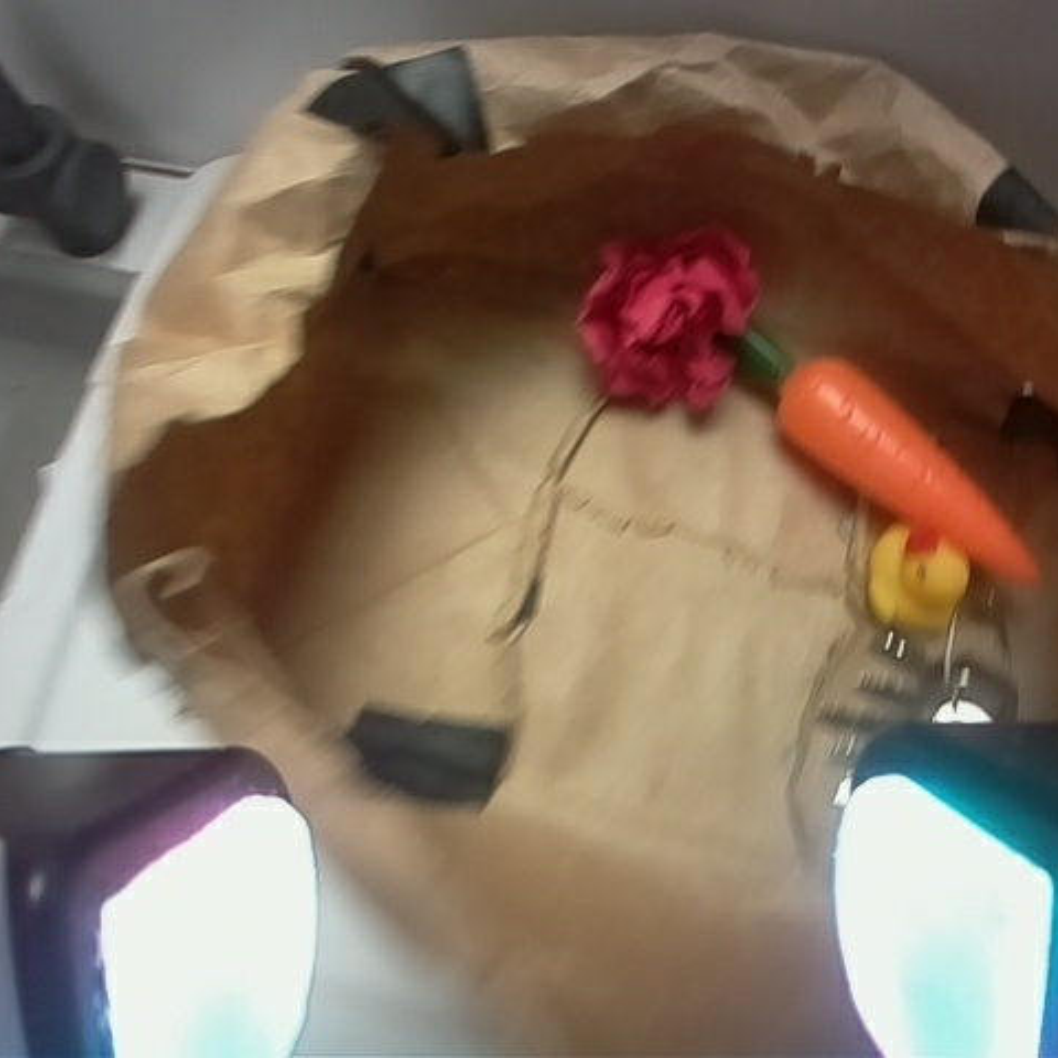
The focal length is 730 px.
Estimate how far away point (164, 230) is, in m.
0.301
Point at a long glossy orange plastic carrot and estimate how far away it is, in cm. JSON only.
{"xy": [836, 417], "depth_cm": 22.4}
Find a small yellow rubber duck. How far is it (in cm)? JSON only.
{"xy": [920, 574], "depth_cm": 22.0}
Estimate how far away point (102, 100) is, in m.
0.282
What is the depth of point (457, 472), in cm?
24.9
